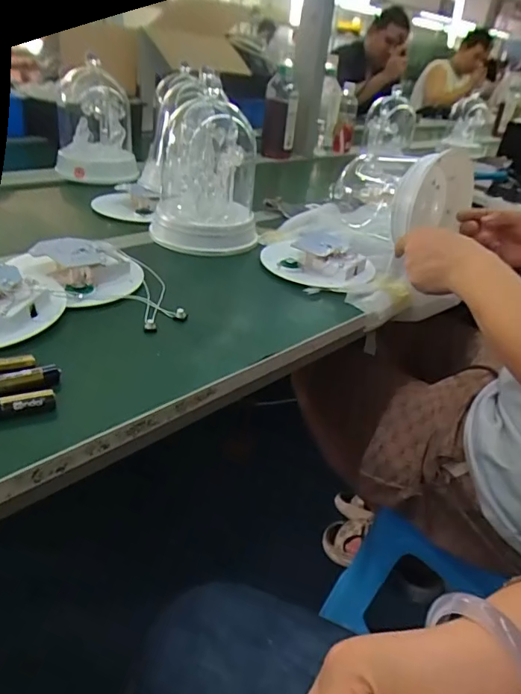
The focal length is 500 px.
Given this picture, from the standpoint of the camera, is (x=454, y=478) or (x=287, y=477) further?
(x=287, y=477)

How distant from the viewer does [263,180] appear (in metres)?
1.250

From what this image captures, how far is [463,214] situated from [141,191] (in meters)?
0.483

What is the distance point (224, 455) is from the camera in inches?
41.39

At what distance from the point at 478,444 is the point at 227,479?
600mm

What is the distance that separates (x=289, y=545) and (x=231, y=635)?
72.4cm

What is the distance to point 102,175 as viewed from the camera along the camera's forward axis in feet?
2.819

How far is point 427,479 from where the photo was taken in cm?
61.7

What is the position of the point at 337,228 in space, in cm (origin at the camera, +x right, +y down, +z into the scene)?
(11.7, -17.9, 75.1)

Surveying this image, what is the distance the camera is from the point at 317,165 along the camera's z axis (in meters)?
1.290

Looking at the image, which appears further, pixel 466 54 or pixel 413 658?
pixel 466 54

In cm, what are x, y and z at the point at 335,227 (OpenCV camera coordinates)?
(11.4, -18.2, 75.6)

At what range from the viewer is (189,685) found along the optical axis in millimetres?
359

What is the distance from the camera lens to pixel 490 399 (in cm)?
65.0

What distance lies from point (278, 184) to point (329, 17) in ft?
1.380

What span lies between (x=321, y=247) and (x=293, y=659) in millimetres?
460

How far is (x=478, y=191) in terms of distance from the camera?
3.176 feet

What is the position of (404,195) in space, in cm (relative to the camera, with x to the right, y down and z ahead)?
(19.8, -20.7, 68.0)

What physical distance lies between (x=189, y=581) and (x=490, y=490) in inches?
27.84

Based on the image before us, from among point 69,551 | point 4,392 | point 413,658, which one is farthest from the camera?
point 69,551

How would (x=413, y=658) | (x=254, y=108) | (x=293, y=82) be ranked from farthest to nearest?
(x=254, y=108), (x=293, y=82), (x=413, y=658)

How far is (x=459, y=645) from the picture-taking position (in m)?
0.220

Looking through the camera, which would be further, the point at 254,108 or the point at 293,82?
the point at 254,108
